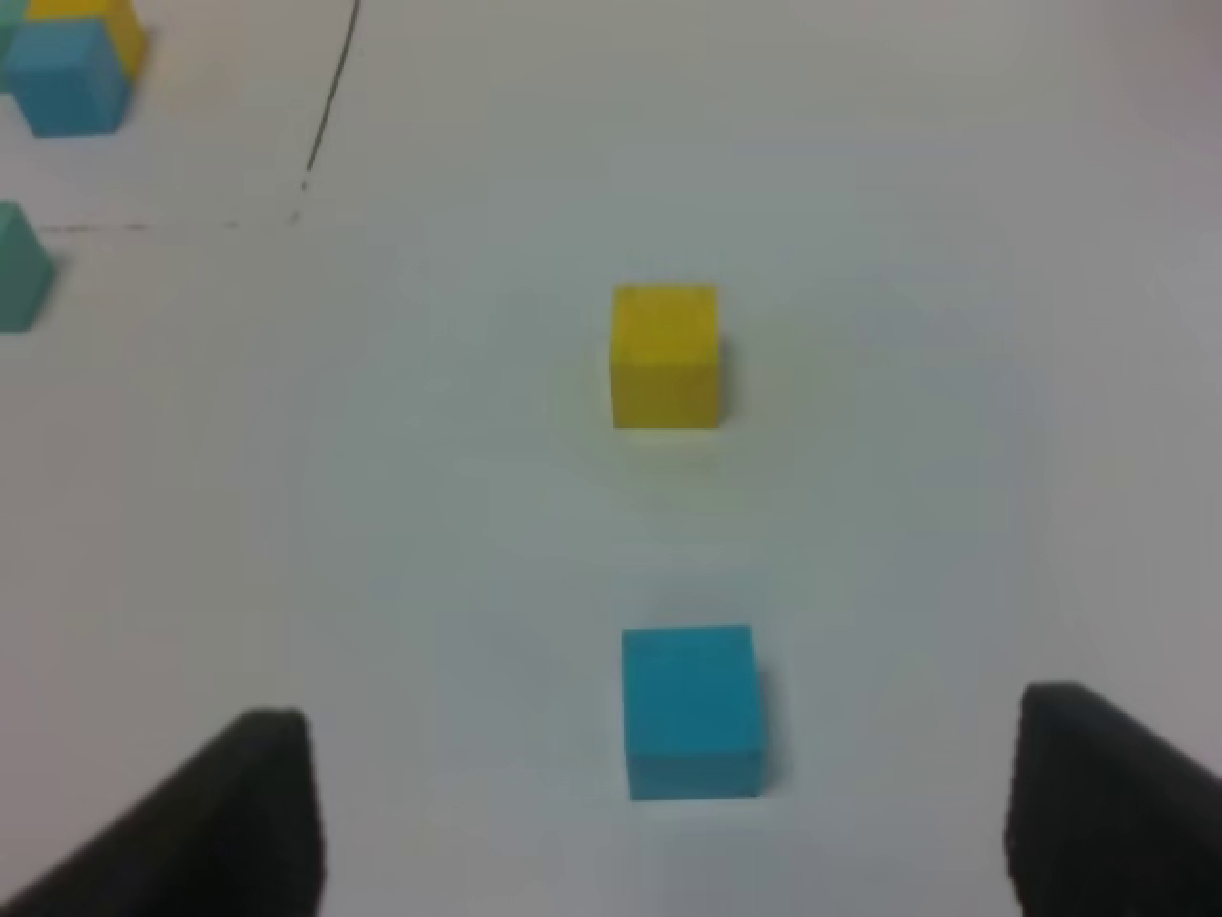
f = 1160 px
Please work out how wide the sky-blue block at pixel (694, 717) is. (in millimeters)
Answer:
40 mm
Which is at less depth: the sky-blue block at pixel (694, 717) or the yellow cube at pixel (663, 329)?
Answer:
the sky-blue block
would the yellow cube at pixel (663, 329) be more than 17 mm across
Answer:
yes
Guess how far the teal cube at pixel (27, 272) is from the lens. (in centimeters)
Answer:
50.1 cm
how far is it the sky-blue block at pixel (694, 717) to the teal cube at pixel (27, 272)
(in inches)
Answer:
13.9 in
